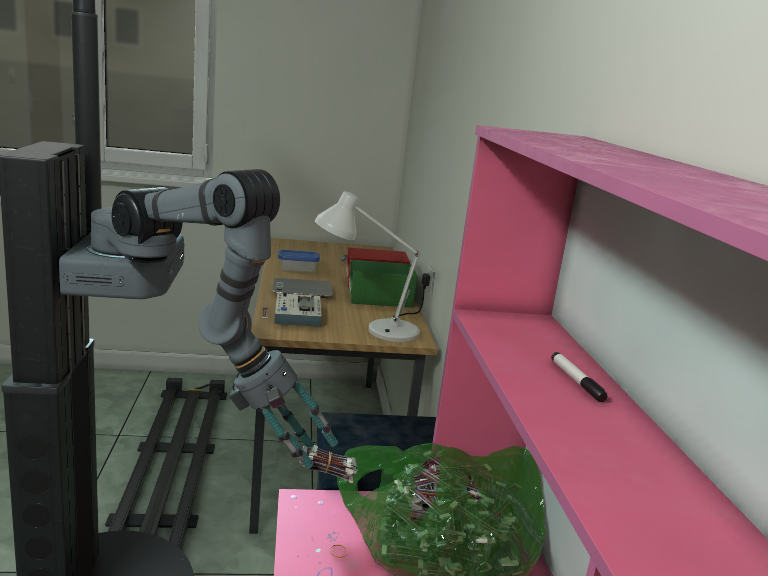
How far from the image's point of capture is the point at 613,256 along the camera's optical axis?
3.408ft

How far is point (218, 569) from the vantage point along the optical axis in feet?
7.037

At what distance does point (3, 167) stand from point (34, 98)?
3.854 m

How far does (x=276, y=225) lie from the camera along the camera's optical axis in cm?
324.5

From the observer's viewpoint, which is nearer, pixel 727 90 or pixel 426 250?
pixel 727 90

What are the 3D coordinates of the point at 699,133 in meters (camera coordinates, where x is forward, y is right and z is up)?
(0.850, 0.397, 0.195)

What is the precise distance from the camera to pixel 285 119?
3093 mm

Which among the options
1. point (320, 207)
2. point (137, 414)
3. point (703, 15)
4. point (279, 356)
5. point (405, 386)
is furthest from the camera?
point (320, 207)

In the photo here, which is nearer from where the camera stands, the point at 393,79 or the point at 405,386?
the point at 405,386

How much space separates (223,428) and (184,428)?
16.9 cm

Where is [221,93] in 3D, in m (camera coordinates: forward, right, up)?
(3.027, -0.728, 0.872)

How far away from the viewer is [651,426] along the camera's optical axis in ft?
2.884

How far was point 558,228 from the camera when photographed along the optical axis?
1213mm

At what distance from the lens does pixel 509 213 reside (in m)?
1.194

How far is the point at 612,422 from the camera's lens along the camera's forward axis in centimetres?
87.8

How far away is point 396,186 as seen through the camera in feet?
10.658

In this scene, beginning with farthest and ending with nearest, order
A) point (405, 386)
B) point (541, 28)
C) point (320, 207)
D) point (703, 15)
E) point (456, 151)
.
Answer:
1. point (320, 207)
2. point (405, 386)
3. point (456, 151)
4. point (541, 28)
5. point (703, 15)

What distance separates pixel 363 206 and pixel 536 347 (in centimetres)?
224.2

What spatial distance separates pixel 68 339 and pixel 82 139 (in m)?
0.442

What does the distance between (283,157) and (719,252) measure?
2578mm

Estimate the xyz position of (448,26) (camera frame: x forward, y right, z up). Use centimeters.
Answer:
(240.7, 23.0, 93.2)

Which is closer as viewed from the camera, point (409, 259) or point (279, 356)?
point (279, 356)

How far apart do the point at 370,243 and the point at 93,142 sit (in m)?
1.912
